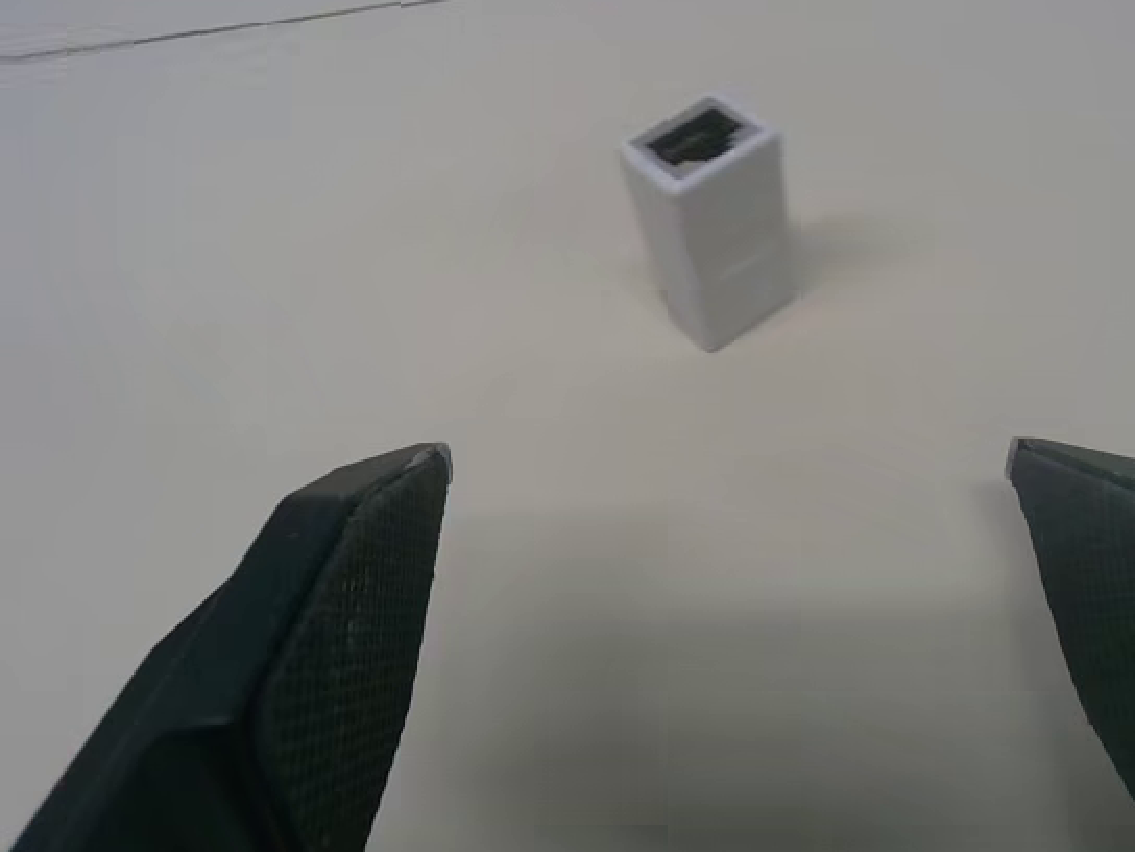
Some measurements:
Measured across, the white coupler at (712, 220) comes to 2.3 centimetres.
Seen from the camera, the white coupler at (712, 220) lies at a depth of 12.0 centimetres.
